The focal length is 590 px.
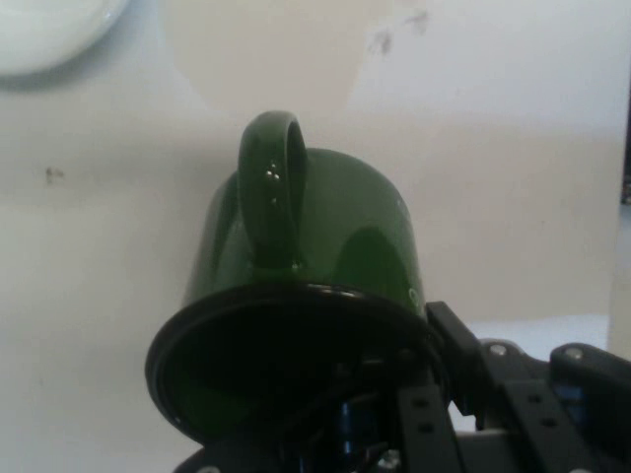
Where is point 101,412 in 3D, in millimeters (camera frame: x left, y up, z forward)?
(138, -113, 384)

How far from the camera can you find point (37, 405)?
0.383 metres

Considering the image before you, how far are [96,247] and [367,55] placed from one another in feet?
0.610

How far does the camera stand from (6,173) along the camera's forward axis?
1.082ft

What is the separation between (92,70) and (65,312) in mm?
145

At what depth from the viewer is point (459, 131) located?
1.035 ft

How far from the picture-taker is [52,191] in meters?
0.333

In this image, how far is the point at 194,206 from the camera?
1.097 feet

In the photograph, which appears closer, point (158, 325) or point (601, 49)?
point (601, 49)

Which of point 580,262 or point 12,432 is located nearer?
point 580,262

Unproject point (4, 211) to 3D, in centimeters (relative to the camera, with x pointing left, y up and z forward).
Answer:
(17.5, 1.3, 33.7)

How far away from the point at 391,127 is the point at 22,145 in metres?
0.199

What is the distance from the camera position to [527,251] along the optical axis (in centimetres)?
33.6

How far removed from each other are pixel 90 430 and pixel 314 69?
0.884 ft

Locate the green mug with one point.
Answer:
(307, 297)

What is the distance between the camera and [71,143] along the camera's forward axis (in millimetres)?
324

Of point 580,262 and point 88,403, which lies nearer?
point 580,262

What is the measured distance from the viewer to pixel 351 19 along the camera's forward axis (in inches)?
11.79
